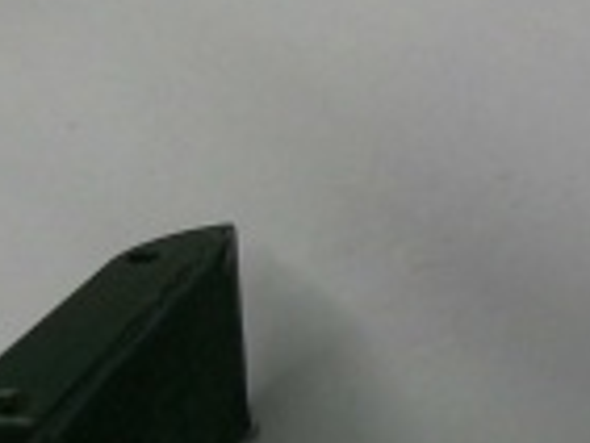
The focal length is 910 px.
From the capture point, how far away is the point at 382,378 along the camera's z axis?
9.3cm

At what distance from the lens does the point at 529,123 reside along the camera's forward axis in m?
0.10

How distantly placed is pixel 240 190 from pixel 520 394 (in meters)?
0.04

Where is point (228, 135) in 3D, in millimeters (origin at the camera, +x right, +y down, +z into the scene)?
(-7, -10, 112)

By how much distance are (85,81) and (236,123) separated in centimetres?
2.8

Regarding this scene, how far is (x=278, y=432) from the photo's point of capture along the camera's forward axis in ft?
0.31

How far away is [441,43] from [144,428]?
0.07 meters

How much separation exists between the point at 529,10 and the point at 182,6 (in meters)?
0.05

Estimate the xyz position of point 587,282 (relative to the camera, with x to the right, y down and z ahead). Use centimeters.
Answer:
(3.1, 0.7, 9.4)

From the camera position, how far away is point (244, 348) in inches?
3.86

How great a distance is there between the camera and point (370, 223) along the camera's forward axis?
0.337ft

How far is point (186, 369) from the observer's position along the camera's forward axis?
3.16 inches

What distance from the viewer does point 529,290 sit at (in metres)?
0.10

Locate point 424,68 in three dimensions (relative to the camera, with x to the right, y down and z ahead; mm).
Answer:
(17, -20, 117)

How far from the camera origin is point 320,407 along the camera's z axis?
9.3 cm

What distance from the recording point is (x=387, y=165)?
10.6 cm
